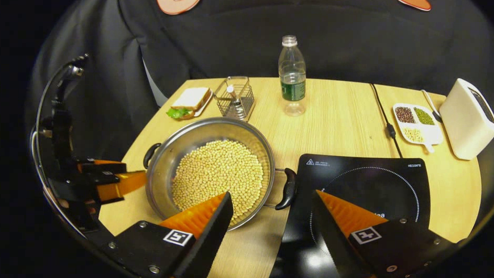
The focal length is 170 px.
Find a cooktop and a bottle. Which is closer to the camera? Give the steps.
Cooktop: pixel (363, 192), depth ≈ 24.5 cm
Bottle: pixel (292, 75), depth ≈ 35.2 cm
Depths: 24.5 < 35.2
Closer to the camera: cooktop
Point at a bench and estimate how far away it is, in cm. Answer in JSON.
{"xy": [337, 124], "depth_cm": 40.3}
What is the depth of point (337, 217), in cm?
9.2
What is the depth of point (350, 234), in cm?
6.6
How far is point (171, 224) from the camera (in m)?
0.077
